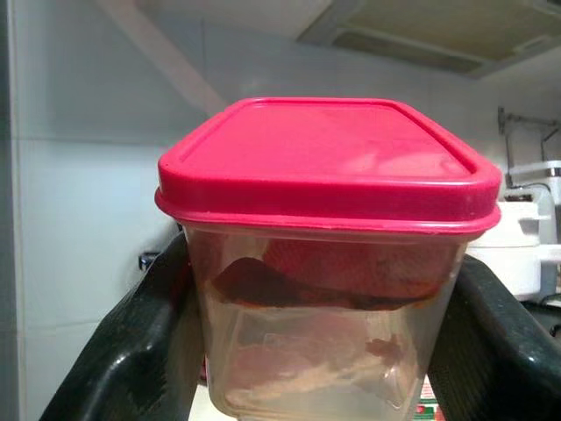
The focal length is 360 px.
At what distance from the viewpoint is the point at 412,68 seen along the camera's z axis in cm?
88.6

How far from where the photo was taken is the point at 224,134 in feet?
0.281

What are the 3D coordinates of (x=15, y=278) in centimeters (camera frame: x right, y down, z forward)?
(-39.3, 9.9, 51.1)

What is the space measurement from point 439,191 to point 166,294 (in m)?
0.050

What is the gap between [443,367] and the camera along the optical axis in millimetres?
72

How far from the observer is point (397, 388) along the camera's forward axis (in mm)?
81

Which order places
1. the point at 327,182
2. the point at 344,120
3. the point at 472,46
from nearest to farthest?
the point at 327,182
the point at 344,120
the point at 472,46

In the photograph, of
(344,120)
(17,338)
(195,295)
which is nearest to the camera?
(195,295)

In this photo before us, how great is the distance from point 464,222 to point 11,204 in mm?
628

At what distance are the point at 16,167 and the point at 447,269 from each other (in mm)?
628

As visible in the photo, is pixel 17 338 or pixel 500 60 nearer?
pixel 17 338

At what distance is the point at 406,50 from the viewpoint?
2.713 ft

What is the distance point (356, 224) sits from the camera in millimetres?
55

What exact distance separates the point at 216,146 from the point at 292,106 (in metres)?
0.046

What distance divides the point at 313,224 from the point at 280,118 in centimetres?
5.2

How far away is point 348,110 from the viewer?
10.8 centimetres

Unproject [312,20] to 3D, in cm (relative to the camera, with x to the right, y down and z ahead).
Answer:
(5.5, -37.3, 69.2)

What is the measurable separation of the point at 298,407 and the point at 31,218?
1.911 feet

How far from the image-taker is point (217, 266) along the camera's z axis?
66 millimetres

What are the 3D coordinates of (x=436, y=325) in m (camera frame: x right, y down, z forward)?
(0.030, 0.023, 0.070)

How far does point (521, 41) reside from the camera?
823 millimetres

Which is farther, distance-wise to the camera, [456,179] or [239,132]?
[239,132]

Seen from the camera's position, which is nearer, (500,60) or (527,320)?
(527,320)
